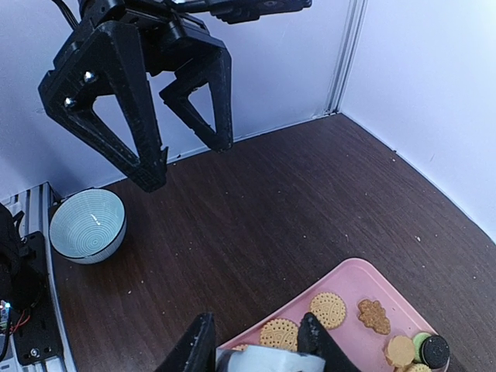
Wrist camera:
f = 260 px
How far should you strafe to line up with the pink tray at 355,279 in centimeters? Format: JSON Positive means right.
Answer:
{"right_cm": 13.8}
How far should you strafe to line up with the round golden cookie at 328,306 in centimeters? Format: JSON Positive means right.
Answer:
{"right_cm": 9.0}
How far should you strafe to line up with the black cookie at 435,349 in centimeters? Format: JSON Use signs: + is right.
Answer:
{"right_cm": 22.9}
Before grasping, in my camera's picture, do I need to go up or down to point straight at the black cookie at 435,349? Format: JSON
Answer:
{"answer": "down"}
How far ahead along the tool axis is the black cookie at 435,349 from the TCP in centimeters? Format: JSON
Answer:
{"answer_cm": 6.5}
